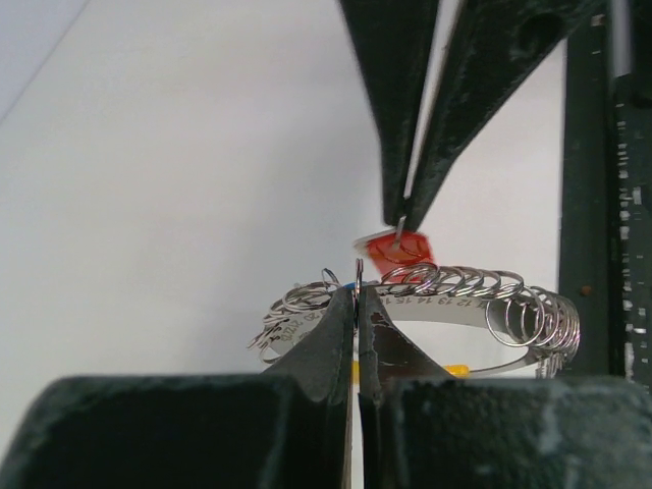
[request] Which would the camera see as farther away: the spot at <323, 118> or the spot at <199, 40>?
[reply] spot at <199, 40>
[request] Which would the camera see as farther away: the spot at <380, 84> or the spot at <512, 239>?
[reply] spot at <512, 239>
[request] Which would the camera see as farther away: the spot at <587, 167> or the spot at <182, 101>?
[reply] spot at <182, 101>
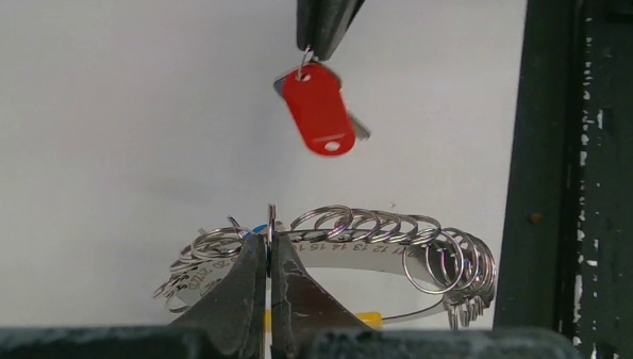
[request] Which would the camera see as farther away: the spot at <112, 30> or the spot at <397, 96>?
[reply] spot at <112, 30>
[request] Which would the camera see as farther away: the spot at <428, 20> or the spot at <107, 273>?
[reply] spot at <428, 20>
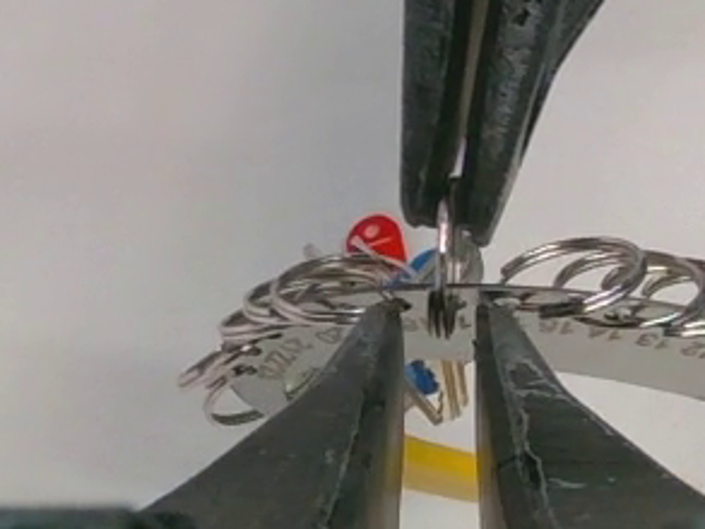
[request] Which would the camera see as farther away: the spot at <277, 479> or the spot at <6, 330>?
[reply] spot at <6, 330>
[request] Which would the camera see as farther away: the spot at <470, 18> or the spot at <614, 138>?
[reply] spot at <614, 138>
